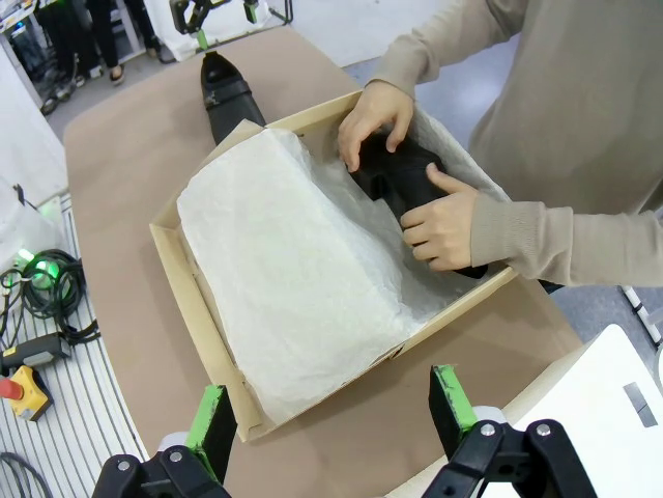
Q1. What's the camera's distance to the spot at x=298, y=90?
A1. 26.3 in

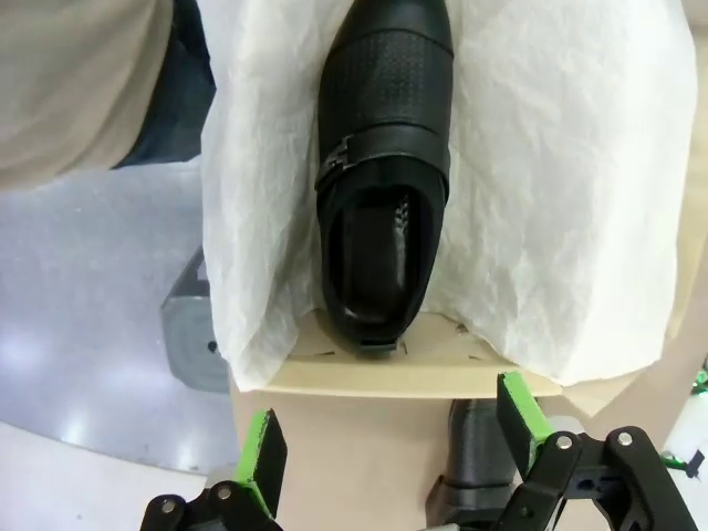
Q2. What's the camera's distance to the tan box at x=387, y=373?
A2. 9.8 in

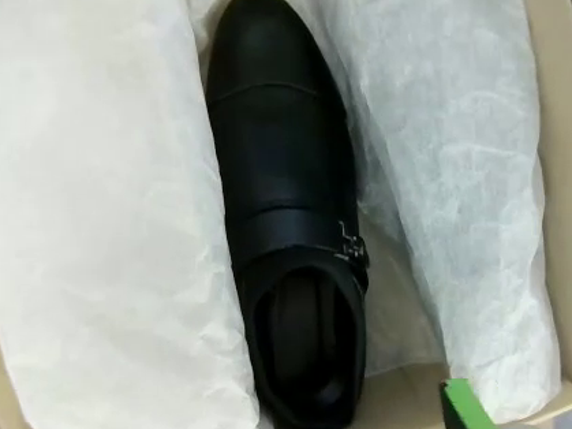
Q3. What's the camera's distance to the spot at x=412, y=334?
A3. 12.7 in

